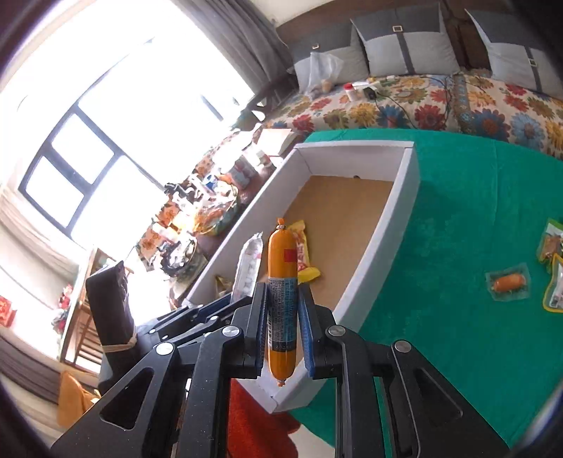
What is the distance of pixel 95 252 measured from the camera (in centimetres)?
200.2

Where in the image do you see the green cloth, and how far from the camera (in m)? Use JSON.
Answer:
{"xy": [457, 211], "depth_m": 0.302}

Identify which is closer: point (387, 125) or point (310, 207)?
point (310, 207)

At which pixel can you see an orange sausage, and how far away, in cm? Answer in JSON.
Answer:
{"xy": [282, 299], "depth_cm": 10.9}

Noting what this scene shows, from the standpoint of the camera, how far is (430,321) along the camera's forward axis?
24.6cm

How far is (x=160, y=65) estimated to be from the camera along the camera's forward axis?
1835 millimetres

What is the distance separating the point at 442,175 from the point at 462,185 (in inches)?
2.14

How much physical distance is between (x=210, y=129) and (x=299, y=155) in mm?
2637

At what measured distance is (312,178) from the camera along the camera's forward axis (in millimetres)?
588

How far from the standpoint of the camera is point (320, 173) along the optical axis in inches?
22.37

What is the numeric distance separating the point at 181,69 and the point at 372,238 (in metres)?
3.00

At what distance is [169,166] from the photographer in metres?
2.57

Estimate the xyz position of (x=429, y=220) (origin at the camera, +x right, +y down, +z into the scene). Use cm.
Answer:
(28.2, -2.5, 33.4)

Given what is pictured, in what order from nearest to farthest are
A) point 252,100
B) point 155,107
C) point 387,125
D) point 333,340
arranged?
point 333,340
point 387,125
point 252,100
point 155,107

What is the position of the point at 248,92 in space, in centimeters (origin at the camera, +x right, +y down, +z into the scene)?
(-25.0, -117.2, 153.1)

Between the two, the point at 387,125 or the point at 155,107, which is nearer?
the point at 387,125

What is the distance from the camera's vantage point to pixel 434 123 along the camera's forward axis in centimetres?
58.9

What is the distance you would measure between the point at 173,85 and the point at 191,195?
214.3 centimetres

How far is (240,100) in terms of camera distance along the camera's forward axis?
5.153 feet
